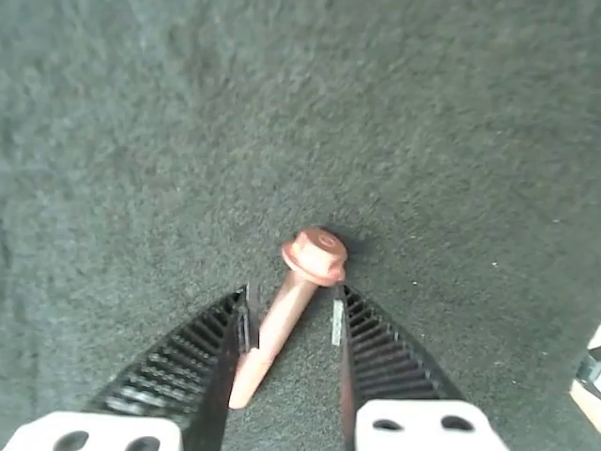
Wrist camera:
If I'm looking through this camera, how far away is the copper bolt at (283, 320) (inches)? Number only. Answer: 5.6
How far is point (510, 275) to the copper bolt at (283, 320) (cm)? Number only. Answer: 7.7
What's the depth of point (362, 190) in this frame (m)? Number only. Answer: 0.129
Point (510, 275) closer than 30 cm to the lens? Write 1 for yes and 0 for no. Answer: 1
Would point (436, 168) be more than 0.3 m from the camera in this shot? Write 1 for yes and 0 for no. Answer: 0
